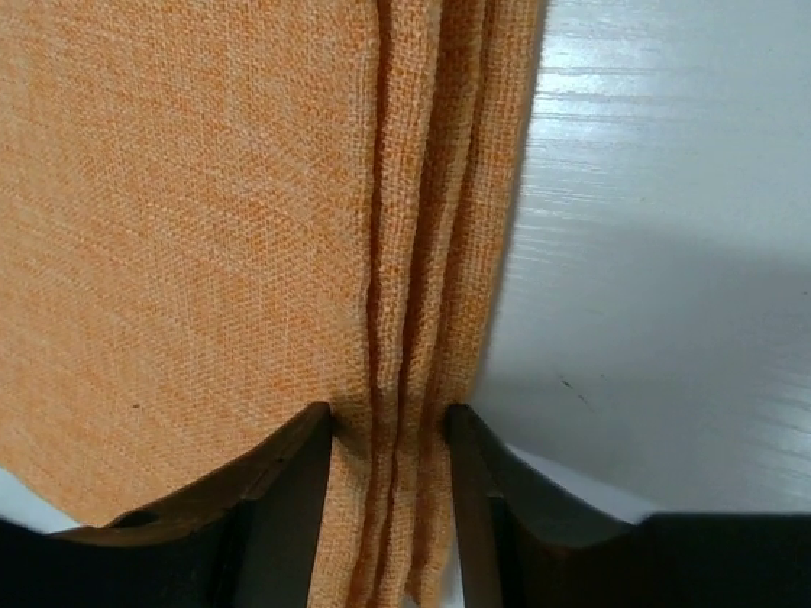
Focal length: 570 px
gripper to the orange woven cloth seen at (222, 216): go left or go right? Use a full sentence.
From the hand's current position, the orange woven cloth seen at (222, 216) is to the left.
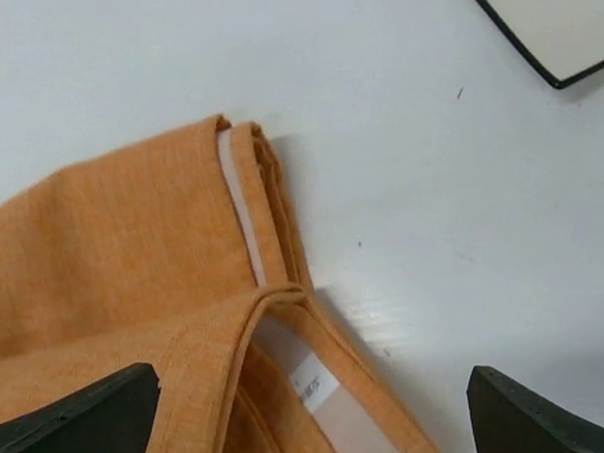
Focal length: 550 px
gripper to the orange woven cloth seen at (156, 252): go left or go right? Use a full sentence.
From the hand's current position, the orange woven cloth seen at (156, 252) is to the left.
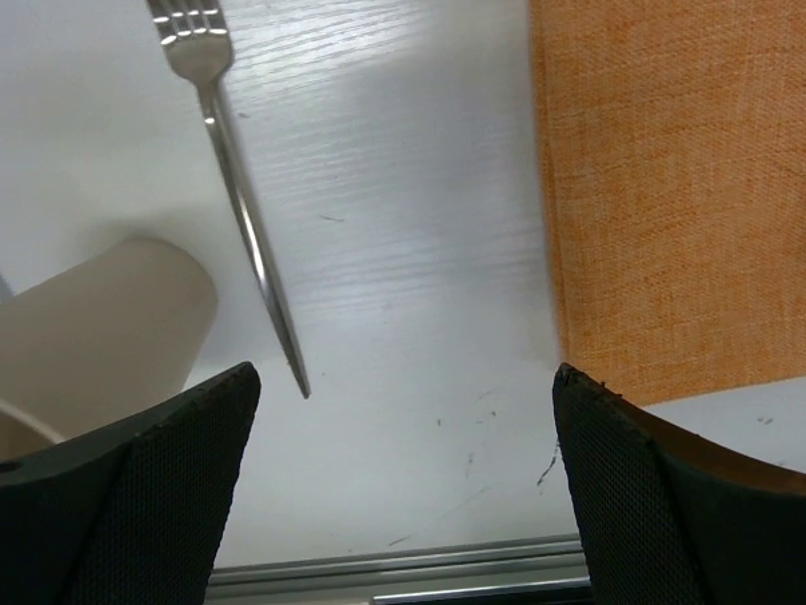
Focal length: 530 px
gripper to the orange woven cloth seen at (694, 128): go left or go right? Use a full sentence.
From the hand's current position, the orange woven cloth seen at (694, 128) is to the right.
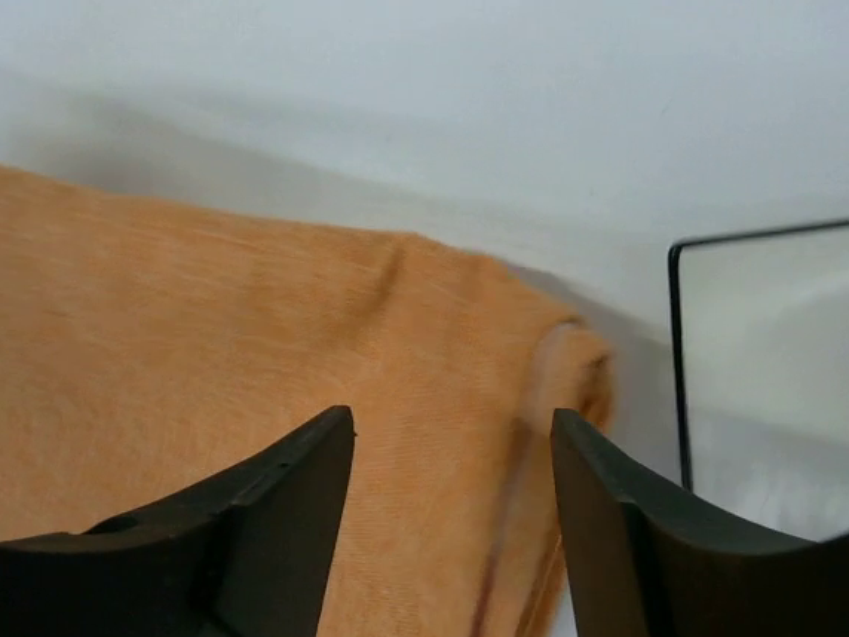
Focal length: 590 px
gripper to the orange woven cloth seen at (165, 336): go left or go right? Use a full sentence.
From the hand's current position, the orange woven cloth seen at (165, 336) is to the left.
